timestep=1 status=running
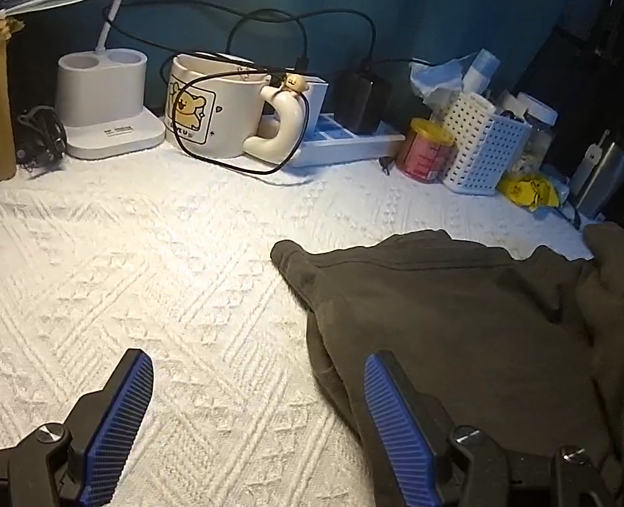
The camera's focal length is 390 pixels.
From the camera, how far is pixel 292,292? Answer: Roughly 10.3in.
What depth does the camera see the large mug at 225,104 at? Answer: The large mug at 225,104 sits about 12.7in away.
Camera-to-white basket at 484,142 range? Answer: It's 16.8in away.
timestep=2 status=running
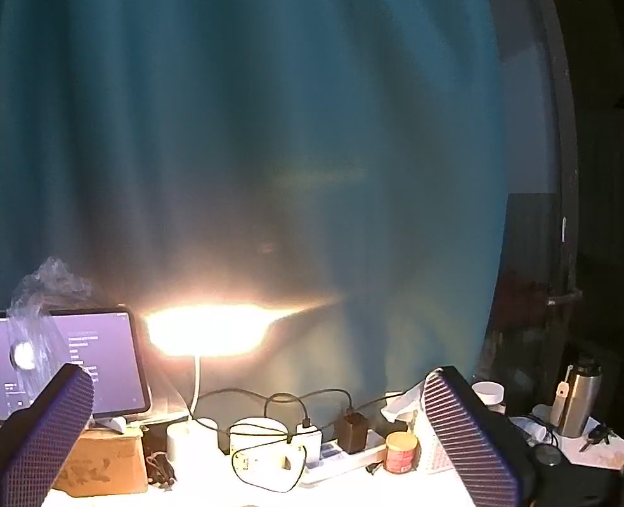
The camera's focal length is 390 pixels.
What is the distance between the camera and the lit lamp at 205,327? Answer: Approximately 19.1in.
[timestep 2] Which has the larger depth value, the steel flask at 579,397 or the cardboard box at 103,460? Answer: The steel flask, it's more distant.
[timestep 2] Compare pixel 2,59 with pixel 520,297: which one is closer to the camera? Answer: Pixel 2,59.
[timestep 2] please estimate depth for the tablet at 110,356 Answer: I'd estimate 20.5in.
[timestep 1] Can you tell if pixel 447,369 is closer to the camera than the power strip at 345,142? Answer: Yes
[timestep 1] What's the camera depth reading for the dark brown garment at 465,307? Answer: It's about 12.0in away.
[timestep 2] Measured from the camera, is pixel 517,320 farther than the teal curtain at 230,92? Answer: Yes
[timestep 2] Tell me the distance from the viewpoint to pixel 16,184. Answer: It's roughly 20.8in from the lens.
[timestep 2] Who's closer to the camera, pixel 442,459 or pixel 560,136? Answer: It's pixel 442,459.
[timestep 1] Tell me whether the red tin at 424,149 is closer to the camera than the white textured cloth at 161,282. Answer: No
